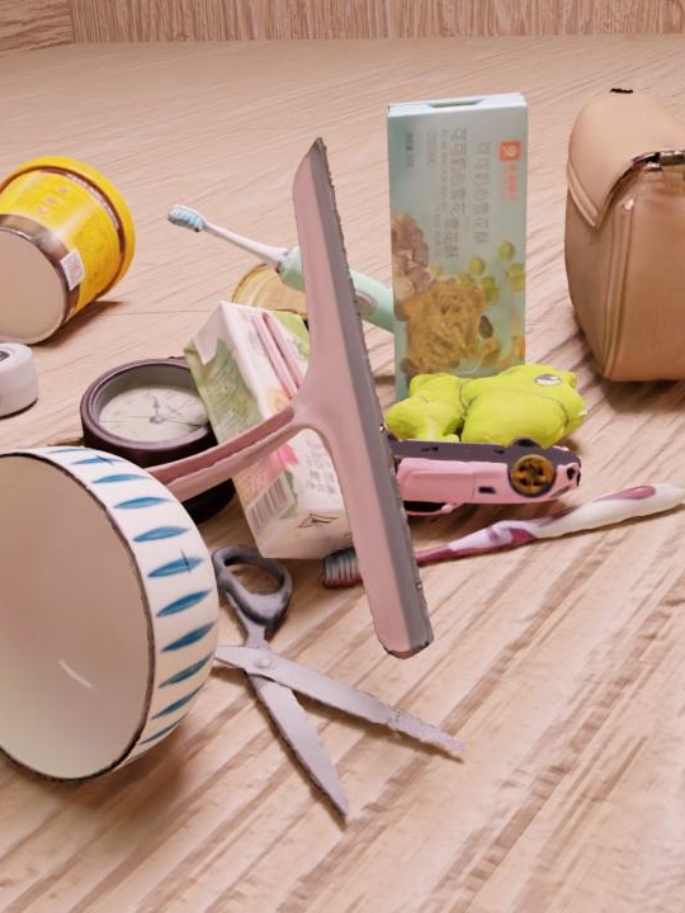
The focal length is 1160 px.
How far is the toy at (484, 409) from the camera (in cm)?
62.9
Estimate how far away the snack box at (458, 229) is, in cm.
66.2
